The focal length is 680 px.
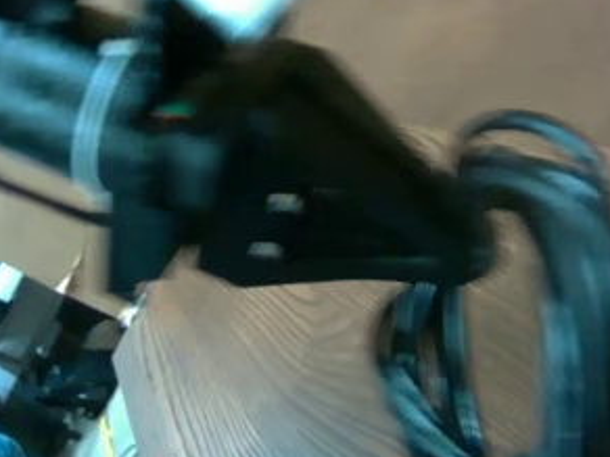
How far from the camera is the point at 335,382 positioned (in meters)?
0.478

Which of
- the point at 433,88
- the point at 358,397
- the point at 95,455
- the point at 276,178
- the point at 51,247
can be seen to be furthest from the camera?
the point at 95,455

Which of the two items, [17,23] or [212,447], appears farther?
[212,447]

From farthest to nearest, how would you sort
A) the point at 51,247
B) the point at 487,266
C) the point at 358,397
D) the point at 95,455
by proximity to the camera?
the point at 95,455, the point at 51,247, the point at 358,397, the point at 487,266

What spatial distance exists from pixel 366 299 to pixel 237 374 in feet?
0.573

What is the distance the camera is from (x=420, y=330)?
0.215 meters

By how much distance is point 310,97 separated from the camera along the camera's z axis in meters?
0.199

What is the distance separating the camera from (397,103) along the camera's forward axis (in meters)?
0.592

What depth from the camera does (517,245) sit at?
15.52 inches

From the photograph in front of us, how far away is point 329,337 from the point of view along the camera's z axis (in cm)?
51.0

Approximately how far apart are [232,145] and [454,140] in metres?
0.339

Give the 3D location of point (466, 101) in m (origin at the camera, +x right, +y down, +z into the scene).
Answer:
(0.116, -0.092, 0.504)

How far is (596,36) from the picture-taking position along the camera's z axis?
1.382 feet

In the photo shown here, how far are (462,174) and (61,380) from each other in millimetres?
3572

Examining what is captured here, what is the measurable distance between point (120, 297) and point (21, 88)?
6.8 centimetres

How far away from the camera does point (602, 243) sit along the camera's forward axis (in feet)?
0.569

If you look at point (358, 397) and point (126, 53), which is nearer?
point (126, 53)

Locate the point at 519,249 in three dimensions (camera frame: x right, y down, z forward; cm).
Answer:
(12.0, 1.2, 39.1)

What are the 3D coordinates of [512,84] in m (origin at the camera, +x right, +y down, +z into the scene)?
(0.139, -0.096, 0.468)

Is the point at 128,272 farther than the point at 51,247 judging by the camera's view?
No

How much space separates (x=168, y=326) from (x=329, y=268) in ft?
2.092

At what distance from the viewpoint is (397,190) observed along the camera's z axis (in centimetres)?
19.8

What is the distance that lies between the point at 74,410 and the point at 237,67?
11.942ft
